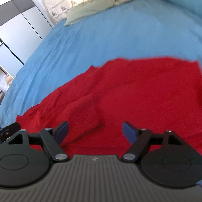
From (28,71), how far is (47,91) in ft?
1.129

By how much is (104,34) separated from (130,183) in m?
0.487

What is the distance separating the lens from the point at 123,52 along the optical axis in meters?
0.308

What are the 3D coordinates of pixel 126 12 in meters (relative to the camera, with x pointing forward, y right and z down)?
(0.487, 0.150, -0.483)

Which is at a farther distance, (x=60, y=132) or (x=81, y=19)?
(x=81, y=19)

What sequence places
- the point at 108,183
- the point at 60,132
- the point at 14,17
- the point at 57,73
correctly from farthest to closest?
the point at 14,17 > the point at 57,73 > the point at 60,132 > the point at 108,183

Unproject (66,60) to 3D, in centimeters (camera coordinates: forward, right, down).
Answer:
(42.2, -13.7, -15.9)

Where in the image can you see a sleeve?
[82, 115]

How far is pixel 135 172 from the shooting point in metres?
0.047

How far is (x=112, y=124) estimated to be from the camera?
0.217m

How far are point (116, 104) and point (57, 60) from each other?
1.182 ft

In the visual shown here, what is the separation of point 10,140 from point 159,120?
0.683 feet

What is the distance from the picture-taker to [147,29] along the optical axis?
1.074 ft

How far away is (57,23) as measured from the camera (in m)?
1.131

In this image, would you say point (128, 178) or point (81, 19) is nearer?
point (128, 178)

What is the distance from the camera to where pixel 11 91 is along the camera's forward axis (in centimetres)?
51.4

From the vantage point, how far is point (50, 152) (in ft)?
0.196

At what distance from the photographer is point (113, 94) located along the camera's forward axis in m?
0.247
